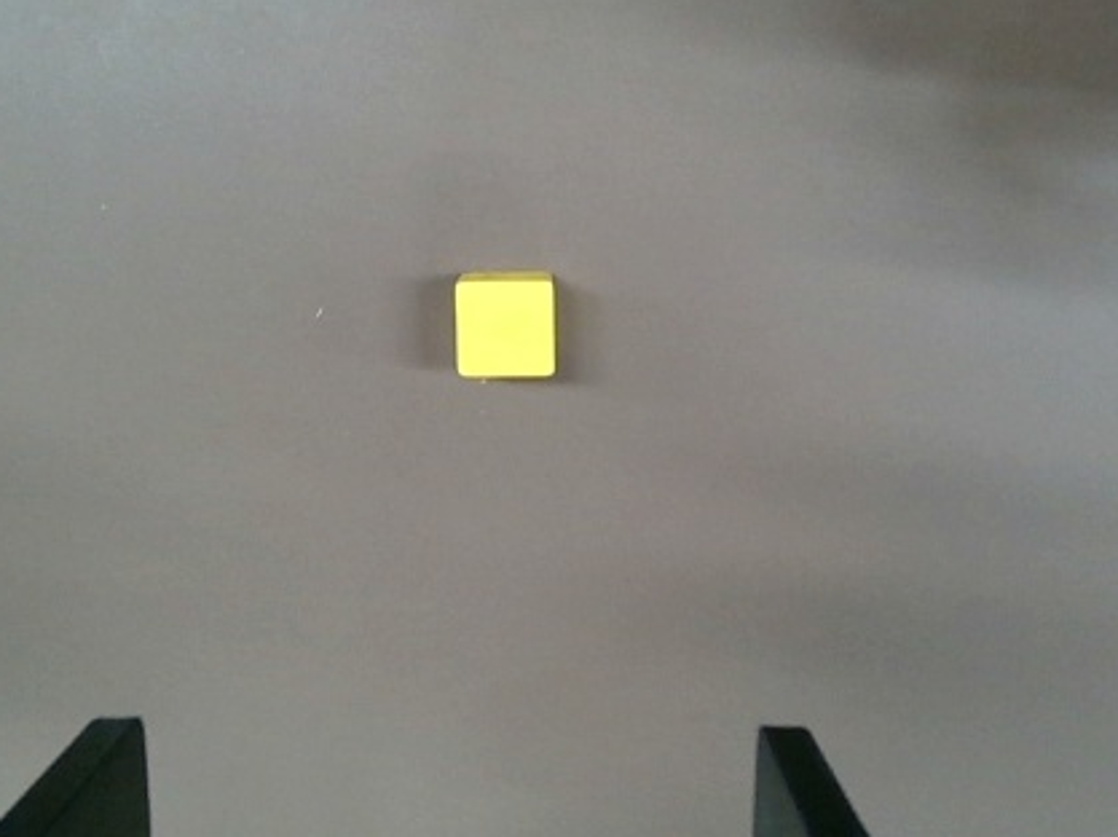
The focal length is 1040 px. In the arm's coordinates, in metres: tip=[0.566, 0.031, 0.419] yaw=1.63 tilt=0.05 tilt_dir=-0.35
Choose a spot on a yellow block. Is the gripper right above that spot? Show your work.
Yellow block: at (508, 342)
Going straight down, the gripper lands at: (516, 371)
Gap right in the picture ≈ -0.004 m
Gap up in the picture ≈ 0.015 m
Picture right, in the arm's axes = (cos(yaw), sin(yaw)) = (cos(1.63), sin(1.63)) = (-0.059, 0.998)
Picture up, in the arm's axes = (-sin(yaw), cos(yaw)) = (-0.998, -0.059)
Move = gap right × picture right + gap up × picture up = -0.004 × (-0.059, 0.998) + 0.015 × (-0.998, -0.059) = (-0.015, -0.005) m
Goal = tip + move = (0.566, 0.031) + (-0.015, -0.005) = (0.551, 0.026) m
Length of the move = √((-0.015)² + (-0.005)²) = 0.016 m
Lined up (within 0.02 m)? 0.016 < 0.02, so yes
